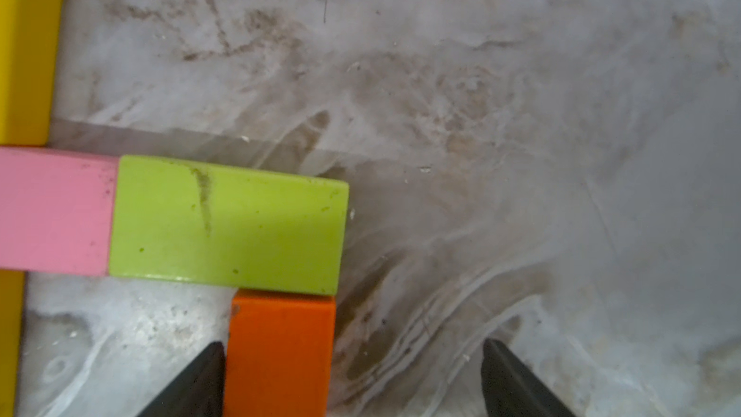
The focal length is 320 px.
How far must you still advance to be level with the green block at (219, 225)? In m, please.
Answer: 0.007 m
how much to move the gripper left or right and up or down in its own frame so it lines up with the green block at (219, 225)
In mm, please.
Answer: Left: 37 mm / up: 40 mm
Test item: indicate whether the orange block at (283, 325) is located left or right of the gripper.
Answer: Left
